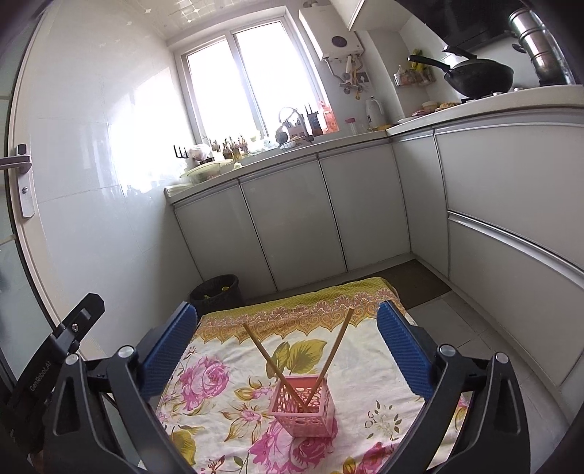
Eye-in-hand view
(1) Of the spot at x=227, y=67 and the spot at x=196, y=228, which is a longer way from the camera?
Solution: spot at x=227, y=67
(2) Next: the spot at x=111, y=289 or the spot at x=156, y=155, which is closer to the camera?
Solution: spot at x=111, y=289
(3) What's the z-distance of the spot at x=344, y=170 from the camera? In centimeters, please.
Solution: 106.2
